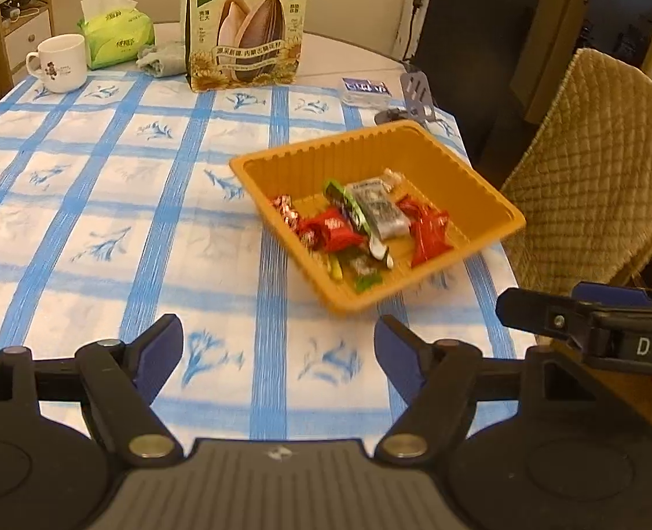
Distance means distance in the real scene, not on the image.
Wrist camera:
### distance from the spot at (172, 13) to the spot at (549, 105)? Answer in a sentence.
Measured point to point, the spot at (172, 13) and the spot at (549, 105) are 258.3 cm apart.

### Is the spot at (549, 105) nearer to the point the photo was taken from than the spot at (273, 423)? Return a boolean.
false

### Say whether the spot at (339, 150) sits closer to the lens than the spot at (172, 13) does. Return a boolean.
true

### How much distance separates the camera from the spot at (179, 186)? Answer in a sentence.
From where the picture was taken, the spot at (179, 186) is about 49.2 cm away.

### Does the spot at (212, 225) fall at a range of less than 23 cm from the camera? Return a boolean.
false

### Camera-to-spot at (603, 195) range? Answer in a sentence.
The distance between the lens and the spot at (603, 195) is 75.4 cm.

